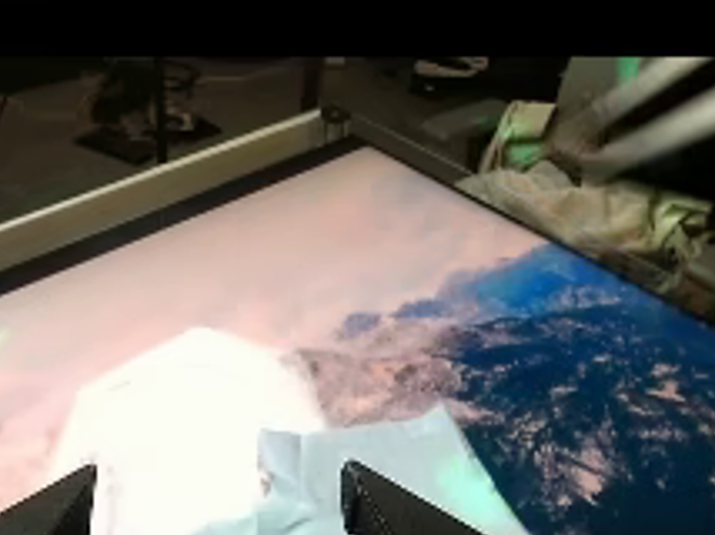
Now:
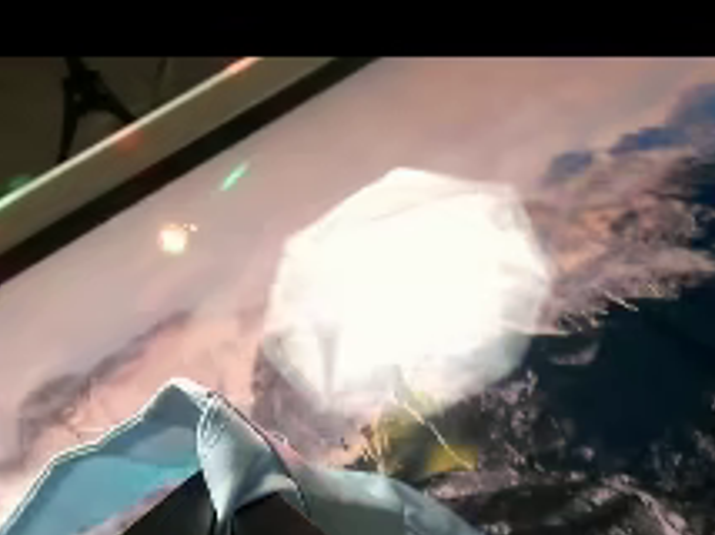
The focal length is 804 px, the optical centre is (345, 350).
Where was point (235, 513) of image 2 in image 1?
on the gripper
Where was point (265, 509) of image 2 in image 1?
on the gripper
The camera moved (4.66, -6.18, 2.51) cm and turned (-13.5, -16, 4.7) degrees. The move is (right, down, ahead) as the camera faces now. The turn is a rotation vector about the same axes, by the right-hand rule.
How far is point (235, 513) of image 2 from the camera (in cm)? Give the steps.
Match in image 1: it moves with the camera, so can't triangulate
Depth by eye ~ 13.5 cm
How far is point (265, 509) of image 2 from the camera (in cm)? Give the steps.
Match in image 1: it moves with the camera, so can't triangulate
Depth by eye ~ 13.5 cm
